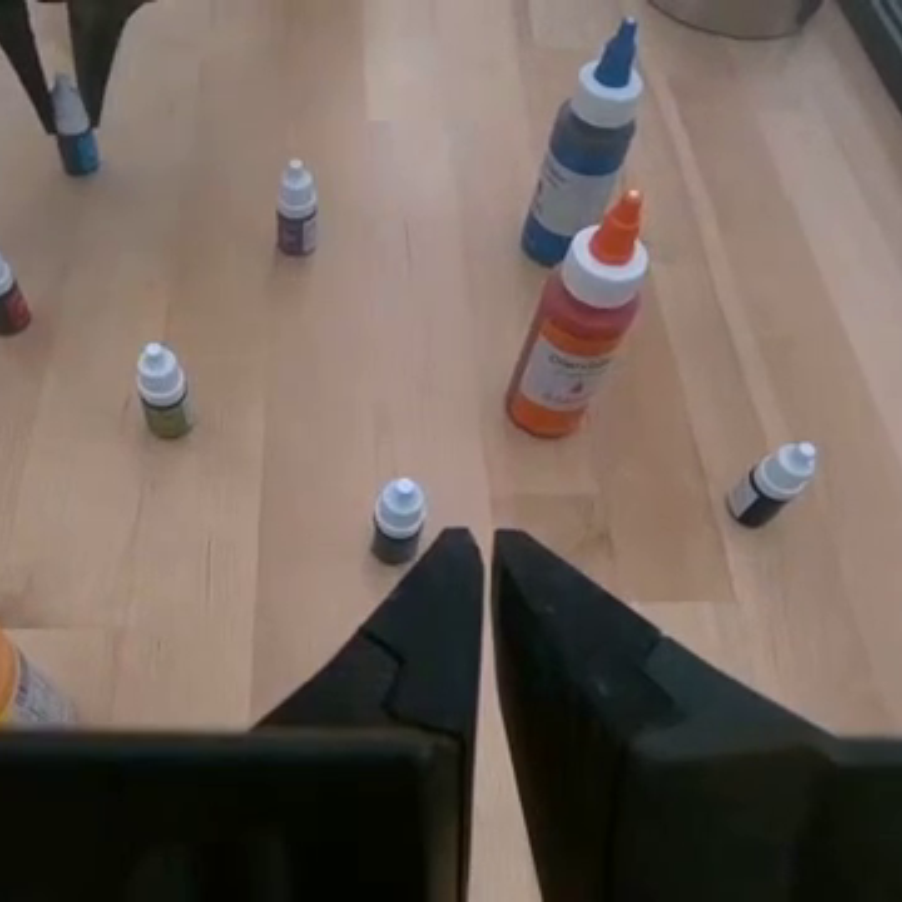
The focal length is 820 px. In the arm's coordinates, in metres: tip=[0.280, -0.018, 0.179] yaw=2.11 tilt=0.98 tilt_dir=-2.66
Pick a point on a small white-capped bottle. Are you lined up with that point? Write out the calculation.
Small white-capped bottle: pixel (161, 379)
Spot straight below the gripper: (379, 844)
Offset right in the picture ≈ -0.088 m
Offset up in the picture ≈ 0.151 m
Picture right, in the arm's axes = (cos(yaw), sin(yaw)) = (cos(2.11), sin(2.11)) = (-0.513, 0.858)
Picture up, in the arm's axes = (-sin(yaw), cos(yaw)) = (-0.858, -0.513)
Move = offset right · picture right + offset up · picture up = -0.088 · (-0.513, 0.858) + 0.151 · (-0.858, -0.513) = (-0.084, -0.153) m
New position = tip + move = (0.280, -0.018) + (-0.084, -0.153) = (0.196, -0.171) m
Length of the move = √((-0.084)² + (-0.153)²) = 0.175 m
Lined up (within 0.02 m)? 0.175 ≥ 0.02, so no
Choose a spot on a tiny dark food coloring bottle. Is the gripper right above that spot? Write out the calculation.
Tiny dark food coloring bottle: pixel (780, 477)
Spot straight below the gripper: (379, 844)
Offset right in the picture ≈ 0.149 m
Offset up in the picture ≈ 0.124 m
Picture right, in the arm's axes = (cos(yaw), sin(yaw)) = (cos(2.11), sin(2.11)) = (-0.513, 0.858)
Picture up, in the arm's axes = (-sin(yaw), cos(yaw)) = (-0.858, -0.513)
Move = offset right · picture right + offset up · picture up = 0.149 · (-0.513, 0.858) + 0.124 · (-0.858, -0.513) = (-0.183, 0.064) m
New position = tip + move = (0.280, -0.018) + (-0.183, 0.064) = (0.097, 0.046) m
Length of the move = √((-0.183)² + 0.064²) = 0.194 m
Lined up (within 0.02 m)? 0.194 ≥ 0.02, so no
